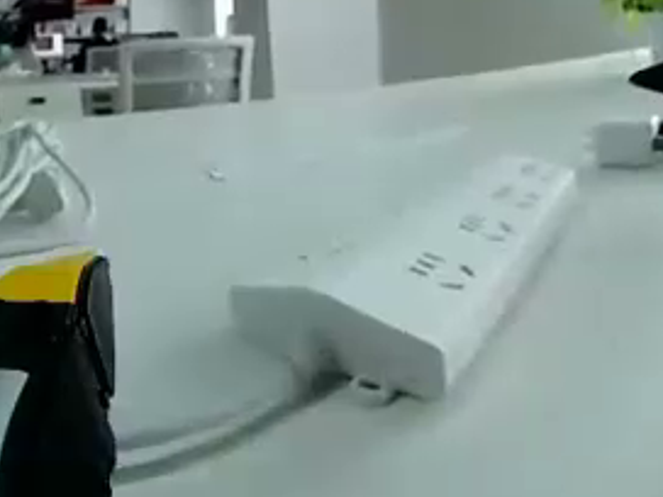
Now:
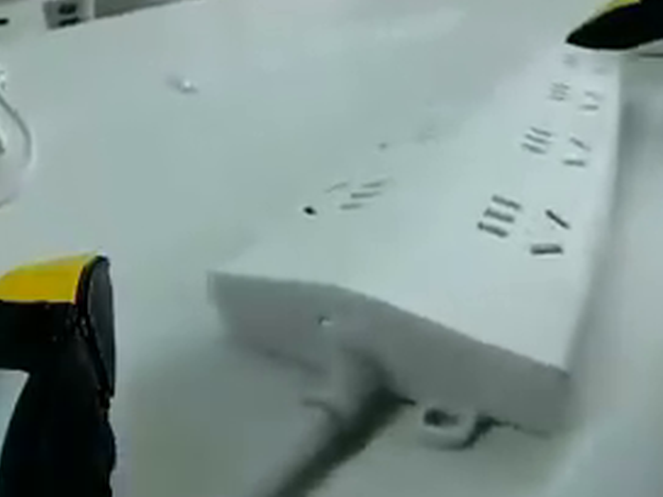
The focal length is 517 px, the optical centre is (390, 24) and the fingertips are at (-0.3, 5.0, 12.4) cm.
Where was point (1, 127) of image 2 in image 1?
[64, 189]
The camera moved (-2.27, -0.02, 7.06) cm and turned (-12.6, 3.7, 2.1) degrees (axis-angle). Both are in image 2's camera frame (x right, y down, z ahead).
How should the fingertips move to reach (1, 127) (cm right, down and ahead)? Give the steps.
Match in image 1: (64, 189)
Lens distortion: too large to triangulate
Depth by eye ≈ 23.2 cm
Right of the camera ≈ -22.5 cm
Down from the camera ≈ 6.0 cm
Offset = (right, down, depth) − fingertips = (-22.5, 6.0, 23.2) − (-0.3, 5.0, 12.4) = (-22.2, 1.0, 10.8) cm
If I closed now, would that point be between the fingertips? no
